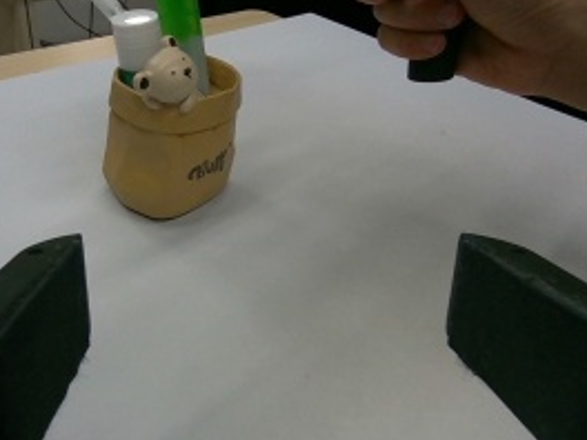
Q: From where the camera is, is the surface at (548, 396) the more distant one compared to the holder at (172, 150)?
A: no
